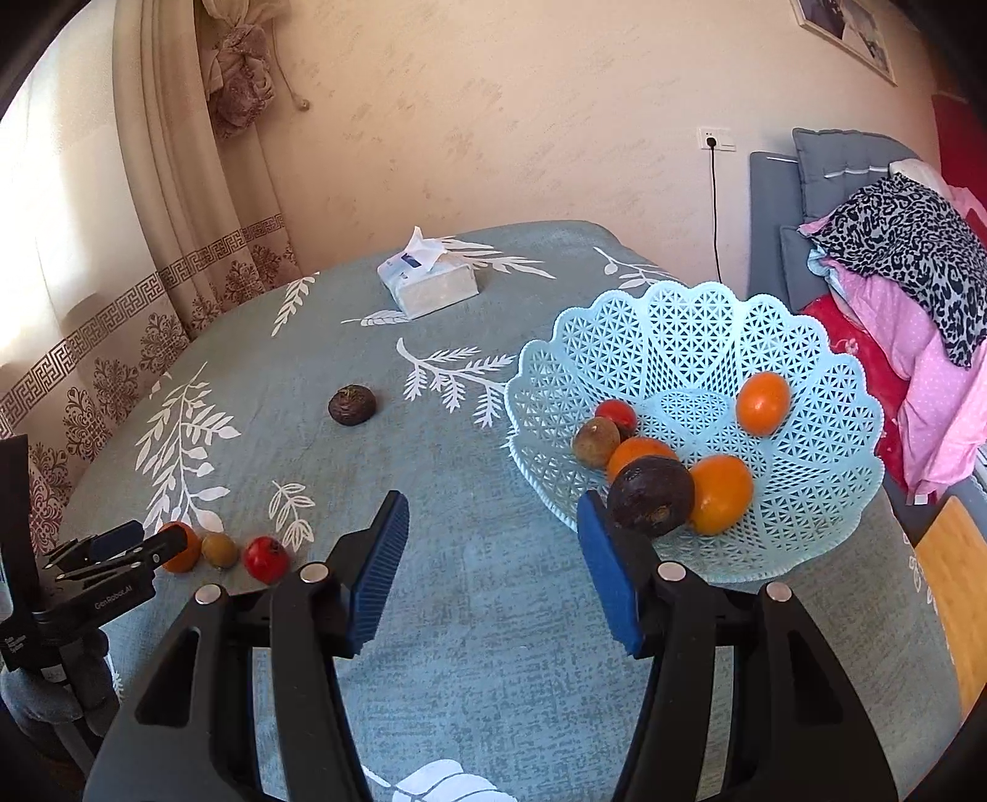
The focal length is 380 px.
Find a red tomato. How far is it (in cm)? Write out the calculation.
Location: (622, 413)
Edges: (602, 402), (636, 429)
Size in the image = √((636 − 602)² + (429 − 402)²) = 43 px
True size ≈ 2.6 cm
Distance from the camera = focal length × true size ÷ size in the image = 380 × 2.6 ÷ 43 = 23.0 cm
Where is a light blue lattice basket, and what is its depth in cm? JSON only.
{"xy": [677, 352], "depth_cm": 25.1}
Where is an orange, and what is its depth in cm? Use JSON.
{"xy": [721, 477], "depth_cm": 15.1}
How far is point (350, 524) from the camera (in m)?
0.22
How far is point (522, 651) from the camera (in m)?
0.14
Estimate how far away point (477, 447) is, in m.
0.25
